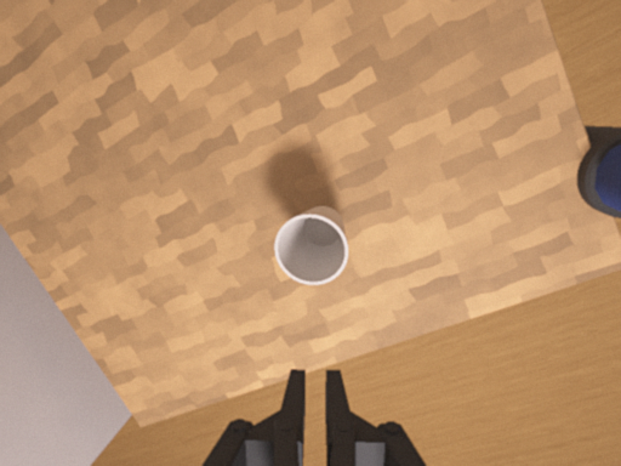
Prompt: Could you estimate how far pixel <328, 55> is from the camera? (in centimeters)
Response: 40.1

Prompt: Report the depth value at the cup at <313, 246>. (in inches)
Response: 17.9

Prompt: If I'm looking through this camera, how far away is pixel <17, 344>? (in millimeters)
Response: 574

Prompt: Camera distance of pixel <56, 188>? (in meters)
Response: 0.507

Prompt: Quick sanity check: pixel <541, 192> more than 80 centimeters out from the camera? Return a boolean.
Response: False

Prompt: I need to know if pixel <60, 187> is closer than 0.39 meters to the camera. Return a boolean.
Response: False

